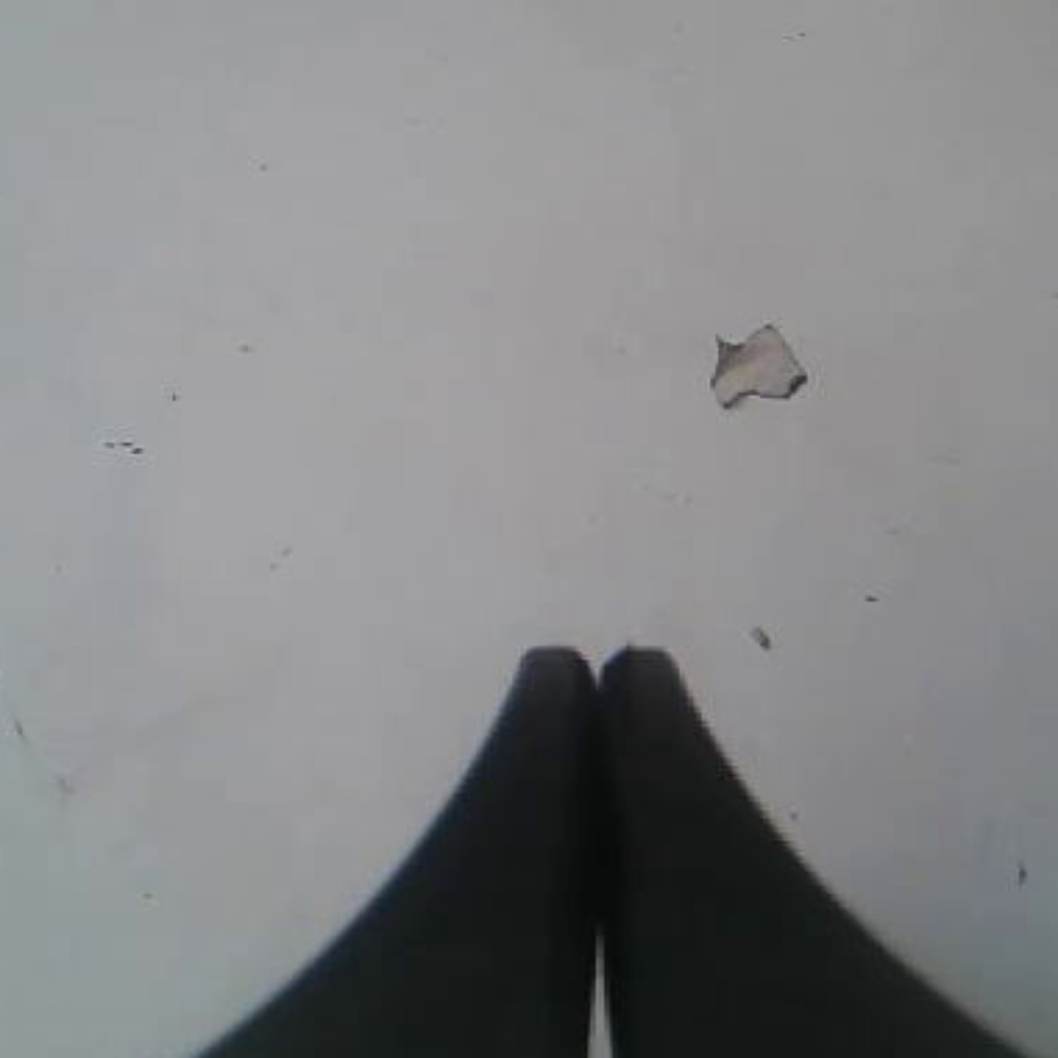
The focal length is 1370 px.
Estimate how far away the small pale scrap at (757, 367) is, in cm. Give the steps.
True size ≈ 2.0 cm
Edge pixels: (711, 382), (793, 357)
Size in pixels = √((793 - 711)² + (382 - 357)²) = 86 px
Depth = focal length · true size / size in pixels = 1370 · 2.0 / 86 = 31.9 cm
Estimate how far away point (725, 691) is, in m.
0.25
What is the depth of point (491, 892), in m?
0.08
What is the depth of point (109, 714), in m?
0.26
